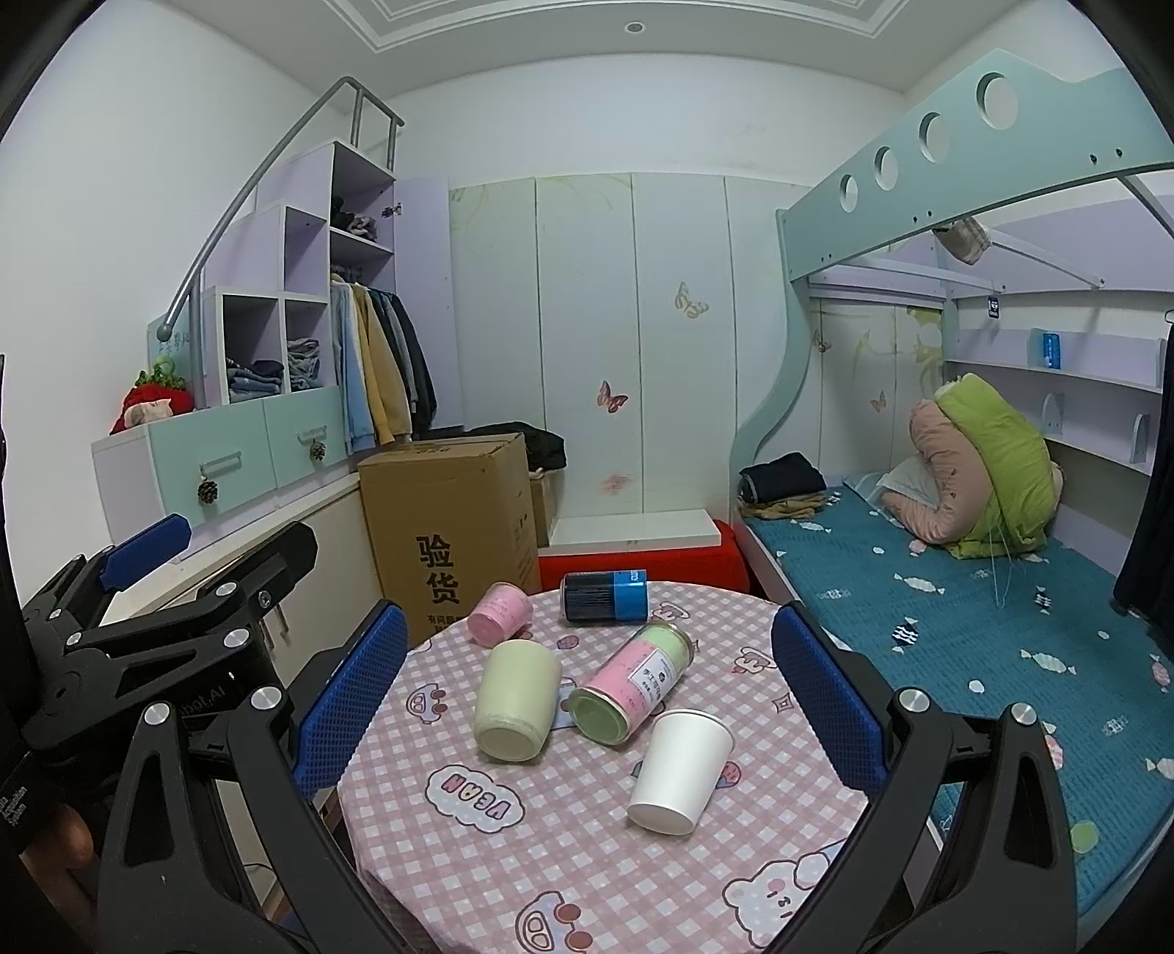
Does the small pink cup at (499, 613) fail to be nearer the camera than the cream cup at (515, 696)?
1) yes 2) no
1) yes
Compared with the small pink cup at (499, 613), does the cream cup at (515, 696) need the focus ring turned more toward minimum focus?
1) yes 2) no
1) yes
